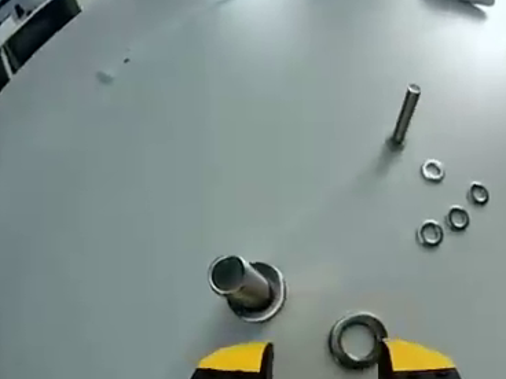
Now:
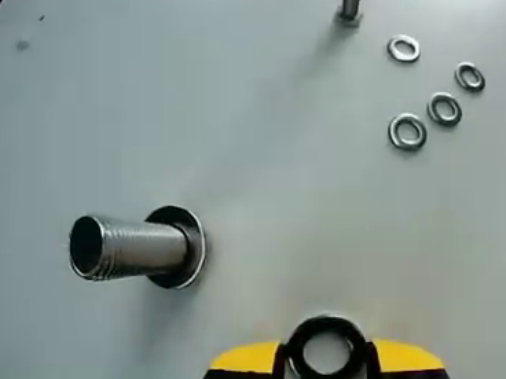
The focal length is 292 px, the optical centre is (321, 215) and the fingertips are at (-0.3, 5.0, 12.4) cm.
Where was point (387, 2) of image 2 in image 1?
[424, 128]
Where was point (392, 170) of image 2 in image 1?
[416, 260]
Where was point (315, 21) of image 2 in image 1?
[372, 141]
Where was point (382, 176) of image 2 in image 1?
[409, 264]
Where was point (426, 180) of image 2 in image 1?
[440, 270]
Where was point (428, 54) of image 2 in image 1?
[449, 174]
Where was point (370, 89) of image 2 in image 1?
[406, 199]
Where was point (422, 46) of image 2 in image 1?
[446, 168]
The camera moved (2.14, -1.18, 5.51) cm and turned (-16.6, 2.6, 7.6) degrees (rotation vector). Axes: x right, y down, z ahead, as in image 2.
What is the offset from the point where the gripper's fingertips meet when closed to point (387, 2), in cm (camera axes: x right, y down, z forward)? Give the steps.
Same point in image 1: (424, 128)
Lens distortion: too large to triangulate
Estimated depth ≈ 14.3 cm
Right of the camera ≈ 4.1 cm
Down from the camera ≈ -13.3 cm
Offset = (right, down, depth) - fingertips = (4.1, -13.3, 14.3) - (-0.3, 5.0, 12.4) = (4.4, -18.3, 1.9) cm
Between the fingers? no
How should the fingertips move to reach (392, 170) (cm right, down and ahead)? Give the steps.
Same point in image 1: (416, 260)
Lens distortion: small
With the camera's turn undone = (416, 260) rotated by (16.6, -2.6, -7.6) degrees = (401, 163)
Shift in x = 401 - 392 = 9 px, too small to triangulate
Estimated depth ≈ 13.0 cm
Right of the camera = (x - centre x) × depth / focal length = (392 - 321) × 13.0 / 292 = 3.2 cm
Down from the camera = (y - centre y) × depth / focal length = (170 - 215) × 13.0 / 292 = -2.0 cm
Offset = (right, down, depth) - fingertips = (3.2, -2.0, 13.0) - (-0.3, 5.0, 12.4) = (3.5, -7.0, 0.6) cm
Between the fingers? no
